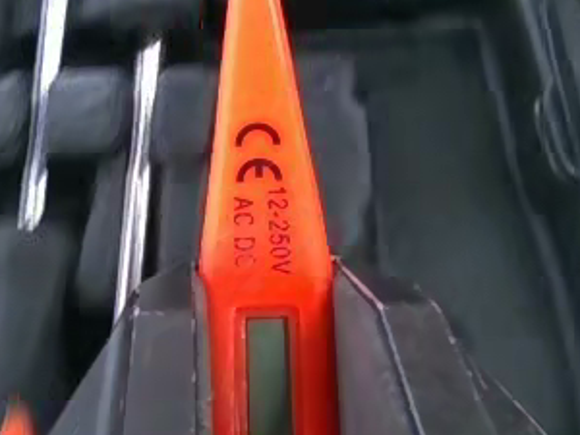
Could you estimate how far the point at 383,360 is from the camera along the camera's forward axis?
2.85 inches

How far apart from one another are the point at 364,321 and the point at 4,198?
4.11 inches

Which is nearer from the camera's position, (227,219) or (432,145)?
(227,219)

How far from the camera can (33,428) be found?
0.129 meters

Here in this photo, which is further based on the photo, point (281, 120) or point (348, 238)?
point (348, 238)

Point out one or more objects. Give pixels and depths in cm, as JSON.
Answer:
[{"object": "slim all-orange tester screwdriver", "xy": [261, 306], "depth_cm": 9.0}]

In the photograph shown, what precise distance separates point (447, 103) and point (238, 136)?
0.276ft

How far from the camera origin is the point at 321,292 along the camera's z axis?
9.2 centimetres

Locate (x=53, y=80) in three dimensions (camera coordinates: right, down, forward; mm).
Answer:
(-52, -30, 164)

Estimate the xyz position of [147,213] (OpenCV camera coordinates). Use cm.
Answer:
(-2.9, -0.1, 15.2)

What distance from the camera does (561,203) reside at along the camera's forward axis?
5.89 inches

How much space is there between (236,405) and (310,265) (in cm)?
1.9

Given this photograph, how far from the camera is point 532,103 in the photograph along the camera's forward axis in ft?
0.511

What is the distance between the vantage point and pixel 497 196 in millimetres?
161

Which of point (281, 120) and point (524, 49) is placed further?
point (524, 49)

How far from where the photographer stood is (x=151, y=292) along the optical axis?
8.3 cm

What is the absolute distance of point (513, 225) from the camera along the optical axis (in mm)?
159

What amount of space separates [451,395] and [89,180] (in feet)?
0.360
